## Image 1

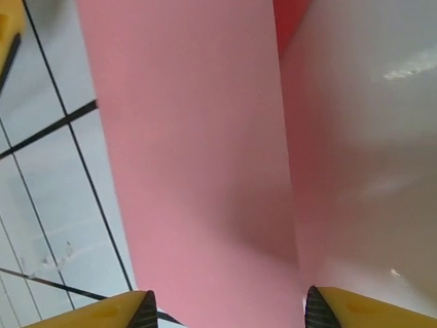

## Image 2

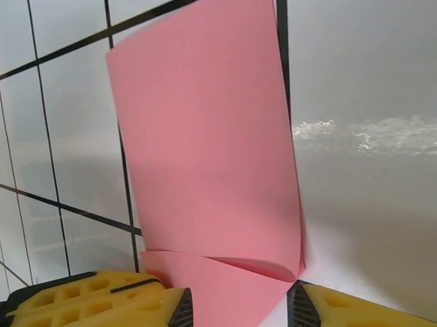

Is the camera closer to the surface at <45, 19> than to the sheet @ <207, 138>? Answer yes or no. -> no
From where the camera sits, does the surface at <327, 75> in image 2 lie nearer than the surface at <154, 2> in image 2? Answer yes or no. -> yes
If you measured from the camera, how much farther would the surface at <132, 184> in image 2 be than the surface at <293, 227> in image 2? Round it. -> approximately 7 cm
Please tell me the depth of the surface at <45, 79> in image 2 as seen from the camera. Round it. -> approximately 24 cm
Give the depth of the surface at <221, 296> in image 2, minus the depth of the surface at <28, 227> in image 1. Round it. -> -16 cm
